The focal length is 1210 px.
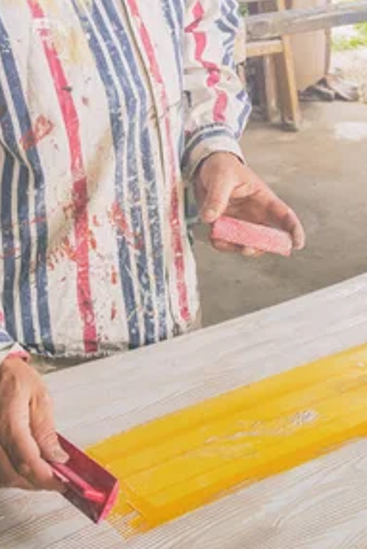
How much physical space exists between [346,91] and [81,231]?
4254mm

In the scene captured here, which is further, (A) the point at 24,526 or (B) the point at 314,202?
(B) the point at 314,202

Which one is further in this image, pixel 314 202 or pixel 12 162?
pixel 314 202

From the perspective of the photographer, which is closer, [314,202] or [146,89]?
[146,89]

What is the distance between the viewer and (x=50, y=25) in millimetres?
1572

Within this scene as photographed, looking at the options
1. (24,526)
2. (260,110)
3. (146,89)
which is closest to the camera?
(24,526)

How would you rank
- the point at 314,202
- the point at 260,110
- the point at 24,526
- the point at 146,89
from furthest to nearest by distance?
the point at 260,110 → the point at 314,202 → the point at 146,89 → the point at 24,526

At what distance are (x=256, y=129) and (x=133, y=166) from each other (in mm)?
3769

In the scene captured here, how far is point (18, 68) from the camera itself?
1558mm

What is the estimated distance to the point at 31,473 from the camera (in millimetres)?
1317

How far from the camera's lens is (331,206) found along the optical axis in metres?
4.65

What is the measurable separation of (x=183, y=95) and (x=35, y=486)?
0.72 m

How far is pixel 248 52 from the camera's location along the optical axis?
4.97m

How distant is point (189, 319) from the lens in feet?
6.40

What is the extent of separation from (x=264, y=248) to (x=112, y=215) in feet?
0.75

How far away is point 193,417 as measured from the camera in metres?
1.64

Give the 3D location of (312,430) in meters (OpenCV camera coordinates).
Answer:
(0.17, 0.21, 1.61)

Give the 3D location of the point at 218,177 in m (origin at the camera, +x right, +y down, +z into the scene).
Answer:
(0.05, -0.14, 1.78)

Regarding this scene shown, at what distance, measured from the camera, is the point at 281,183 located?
486 centimetres

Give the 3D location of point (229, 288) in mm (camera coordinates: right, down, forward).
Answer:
(153, 47, 4019)

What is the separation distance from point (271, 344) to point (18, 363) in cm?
55

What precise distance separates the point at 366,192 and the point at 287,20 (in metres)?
1.68
